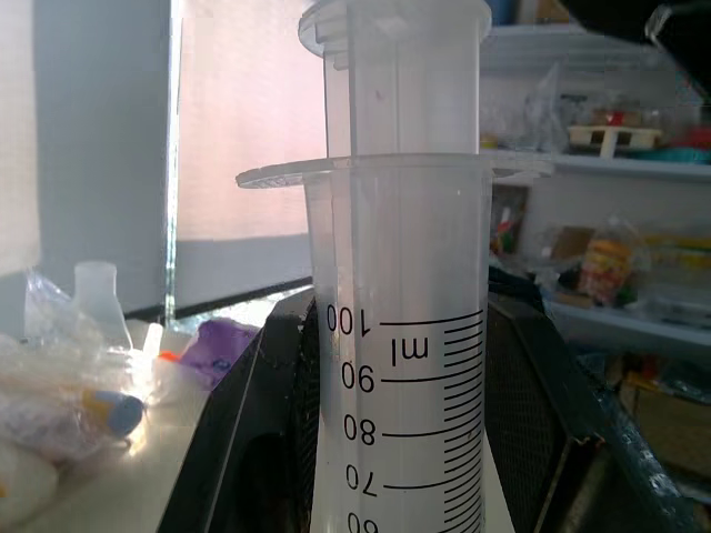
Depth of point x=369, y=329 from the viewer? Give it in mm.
It's 79 millimetres away.
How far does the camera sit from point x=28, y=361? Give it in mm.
Around 406 millimetres.
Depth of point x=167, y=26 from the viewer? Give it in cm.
Depth: 86.7 centimetres.
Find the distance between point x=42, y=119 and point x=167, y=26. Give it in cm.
It comes to 30.9 centimetres.
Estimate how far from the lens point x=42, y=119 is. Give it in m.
About 0.734 metres.
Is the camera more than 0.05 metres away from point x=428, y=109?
Yes
